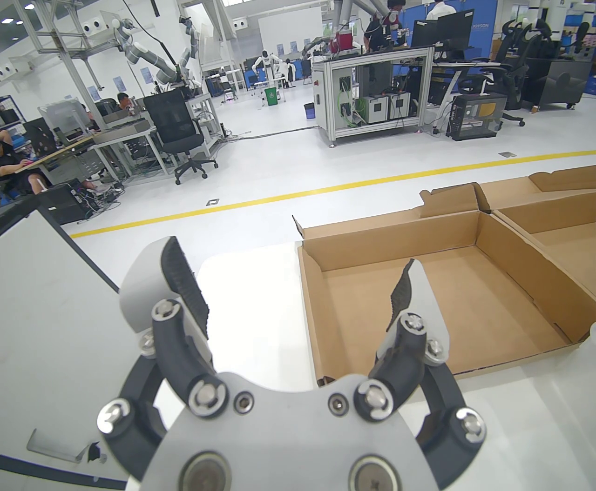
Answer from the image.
Roughly how much farther back than pixel [311, 162] is pixel [485, 25]?
Answer:
1.13 m
Pixel [375, 75] — depth?
Answer:
2.74 m
Tell me the distance between the camera and pixel [472, 87].
Answer:
2.62 m
Could you estimate how far pixel [226, 79] is from the camera?
Answer:
5.87 m
Tell me the distance between pixel [355, 76] and pixel [225, 168].
Answer:
2.09 m
